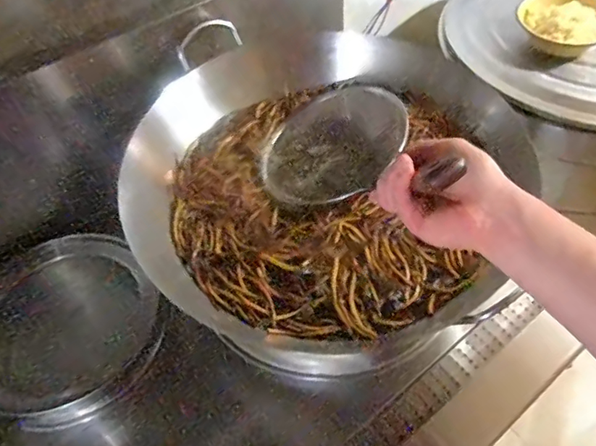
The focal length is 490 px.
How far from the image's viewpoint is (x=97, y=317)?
85.0cm

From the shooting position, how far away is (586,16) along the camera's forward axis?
35.72 inches

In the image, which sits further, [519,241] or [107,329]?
[107,329]

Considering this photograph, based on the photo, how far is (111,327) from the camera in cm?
84.2

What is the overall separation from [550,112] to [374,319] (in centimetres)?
52.0

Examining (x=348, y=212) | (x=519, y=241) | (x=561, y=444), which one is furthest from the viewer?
(x=561, y=444)

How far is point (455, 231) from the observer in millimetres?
384

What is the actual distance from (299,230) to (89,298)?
1.317 feet

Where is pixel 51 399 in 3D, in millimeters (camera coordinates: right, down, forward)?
(-365, 264, 768)

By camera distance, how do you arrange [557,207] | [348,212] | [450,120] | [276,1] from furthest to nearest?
[557,207] → [276,1] → [450,120] → [348,212]

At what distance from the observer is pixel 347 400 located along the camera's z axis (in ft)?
2.427

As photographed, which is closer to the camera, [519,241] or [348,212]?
[519,241]

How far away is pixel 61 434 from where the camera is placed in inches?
30.50

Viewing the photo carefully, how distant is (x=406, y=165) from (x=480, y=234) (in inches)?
3.16

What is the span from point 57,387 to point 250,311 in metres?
0.360

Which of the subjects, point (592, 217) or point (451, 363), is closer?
point (451, 363)

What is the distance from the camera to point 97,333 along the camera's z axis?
83.4cm

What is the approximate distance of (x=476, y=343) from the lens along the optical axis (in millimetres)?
746

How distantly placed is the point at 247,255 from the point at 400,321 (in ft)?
0.747

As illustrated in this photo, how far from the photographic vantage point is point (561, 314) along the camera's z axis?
35.5 centimetres

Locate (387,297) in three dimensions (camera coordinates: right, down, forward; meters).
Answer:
(0.118, 0.097, 0.640)

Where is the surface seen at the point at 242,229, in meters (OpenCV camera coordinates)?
(-0.078, 0.009, 0.723)

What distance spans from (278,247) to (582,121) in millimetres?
577
